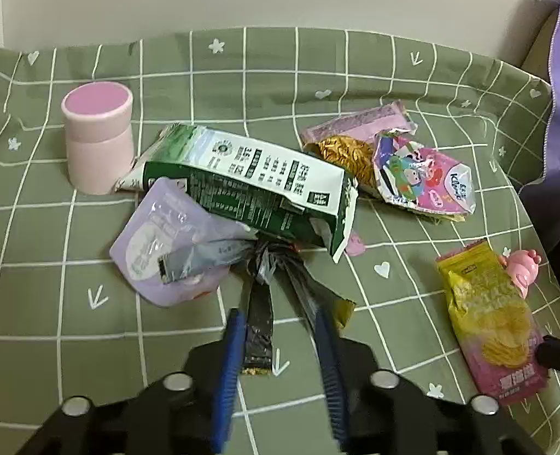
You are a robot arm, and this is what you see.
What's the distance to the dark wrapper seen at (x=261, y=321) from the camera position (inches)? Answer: 7.1 in from the camera.
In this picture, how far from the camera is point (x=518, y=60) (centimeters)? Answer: Around 34.1 cm.
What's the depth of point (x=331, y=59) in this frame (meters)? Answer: Somewhere near 0.284 m.
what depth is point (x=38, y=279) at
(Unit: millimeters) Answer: 159 mm.
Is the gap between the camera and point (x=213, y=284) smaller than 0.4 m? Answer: yes
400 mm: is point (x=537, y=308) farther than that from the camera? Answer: no
